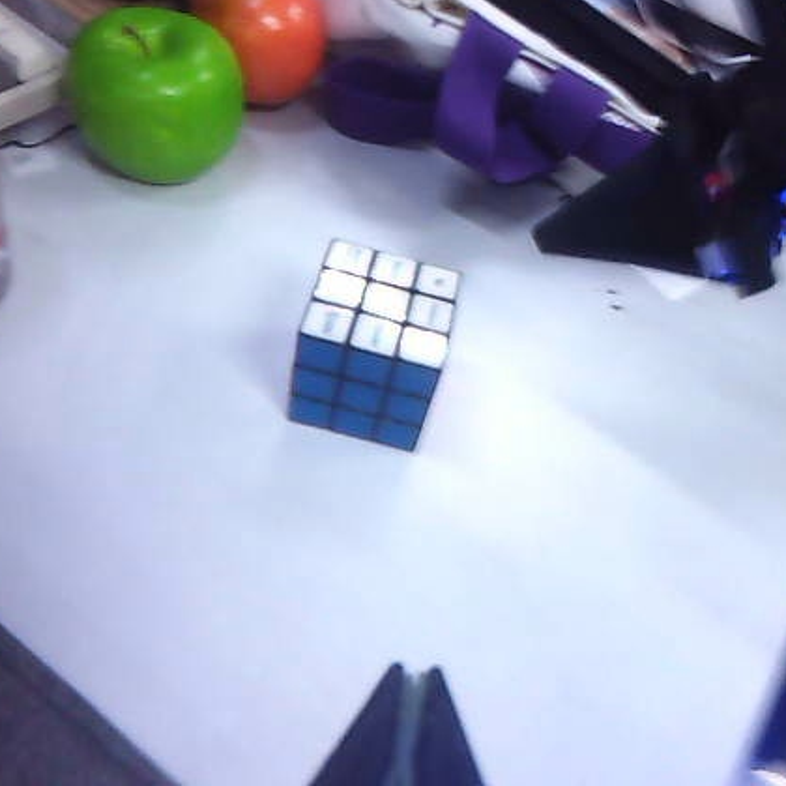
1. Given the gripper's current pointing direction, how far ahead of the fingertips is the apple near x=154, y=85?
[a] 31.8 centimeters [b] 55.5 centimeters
[a]
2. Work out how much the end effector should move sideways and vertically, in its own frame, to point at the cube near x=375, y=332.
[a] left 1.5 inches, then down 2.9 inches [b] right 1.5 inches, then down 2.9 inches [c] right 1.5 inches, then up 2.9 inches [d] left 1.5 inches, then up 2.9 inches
[a]
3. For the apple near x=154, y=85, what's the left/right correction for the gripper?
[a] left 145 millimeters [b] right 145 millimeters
[a]
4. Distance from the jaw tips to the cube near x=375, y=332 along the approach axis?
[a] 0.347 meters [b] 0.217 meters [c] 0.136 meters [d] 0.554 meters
[b]
